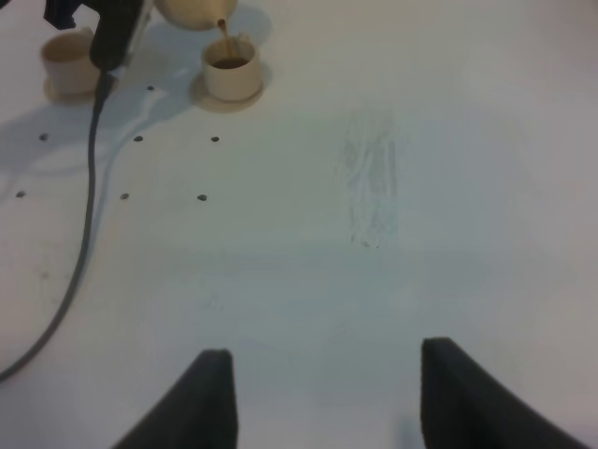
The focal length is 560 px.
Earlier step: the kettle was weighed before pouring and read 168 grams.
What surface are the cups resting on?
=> A pale, smooth tabletop
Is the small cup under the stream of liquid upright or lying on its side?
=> Upright
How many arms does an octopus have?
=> An octopus has eight arms.
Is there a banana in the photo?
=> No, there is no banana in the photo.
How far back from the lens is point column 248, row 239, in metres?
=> 0.433
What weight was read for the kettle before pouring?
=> The kettle weighed 168 grams before pouring.
